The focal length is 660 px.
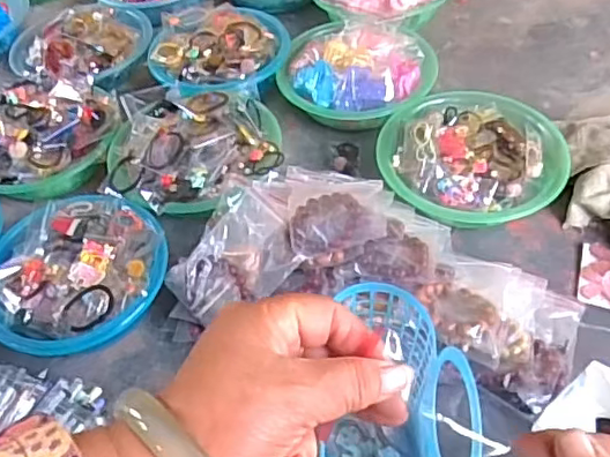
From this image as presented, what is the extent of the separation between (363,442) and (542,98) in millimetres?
639

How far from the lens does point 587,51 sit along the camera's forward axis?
112.6 cm

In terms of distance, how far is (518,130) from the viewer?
35.93 inches

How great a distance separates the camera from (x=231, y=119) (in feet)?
3.010

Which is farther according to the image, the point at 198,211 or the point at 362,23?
the point at 362,23

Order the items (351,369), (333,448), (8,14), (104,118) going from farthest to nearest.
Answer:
(8,14), (104,118), (333,448), (351,369)

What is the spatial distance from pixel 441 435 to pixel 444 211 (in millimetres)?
353

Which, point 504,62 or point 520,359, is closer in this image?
point 520,359

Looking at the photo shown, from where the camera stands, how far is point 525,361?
2.292 ft

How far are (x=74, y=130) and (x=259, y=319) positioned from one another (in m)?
0.757

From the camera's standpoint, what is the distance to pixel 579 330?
790 millimetres

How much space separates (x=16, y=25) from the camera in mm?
1245

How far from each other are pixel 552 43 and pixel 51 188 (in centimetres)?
85.6

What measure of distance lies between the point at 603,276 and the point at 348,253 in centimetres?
33.0

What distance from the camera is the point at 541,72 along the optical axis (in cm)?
109.5

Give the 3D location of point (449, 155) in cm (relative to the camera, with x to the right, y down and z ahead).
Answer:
(19.0, -9.6, 87.4)

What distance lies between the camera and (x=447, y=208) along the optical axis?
851 millimetres

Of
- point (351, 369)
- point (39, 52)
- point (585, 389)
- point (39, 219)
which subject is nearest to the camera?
point (351, 369)

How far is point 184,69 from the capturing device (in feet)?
3.349

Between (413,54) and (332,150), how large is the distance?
0.188m

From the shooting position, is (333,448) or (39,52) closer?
(333,448)

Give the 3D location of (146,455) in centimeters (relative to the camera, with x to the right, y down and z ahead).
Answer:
(-5.7, 8.1, 23.5)

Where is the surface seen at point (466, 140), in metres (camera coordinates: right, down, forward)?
(0.217, -0.119, 0.900)
